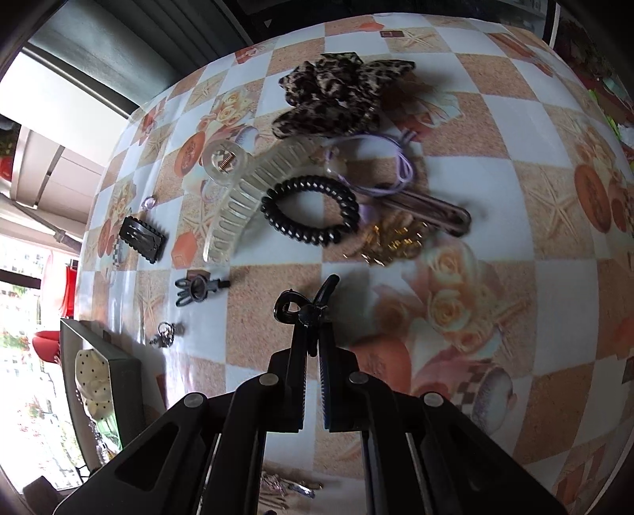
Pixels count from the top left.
Prompt: Camera distance of the spot at pixel (298,162) (inches)? Format: JSON
Response: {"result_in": 5.5}

Prompt: Answer this for the image: the spot at pixel (368,86) closer to the camera than the spot at pixel (110,201)? Format: JSON
Response: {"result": true}

Prompt: How far away does the spot at pixel (247,159) sit from the point where this was shot (inches)? Format: JSON
Response: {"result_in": 5.4}

Prompt: How far does the camera sit from the spot at pixel (211,335) (inches)? Format: JSON
Response: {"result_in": 6.1}

Prompt: Measure how much further back the spot at pixel (306,77) is relative to the spot at pixel (338,351). Report lengths in inches. Format: JSON
Response: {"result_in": 1.1}

Prompt: Tell me the distance between the spot at pixel (211,335) and the spot at pixel (110,201). Report lengths in inches. Format: JSON
Response: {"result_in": 11.0}

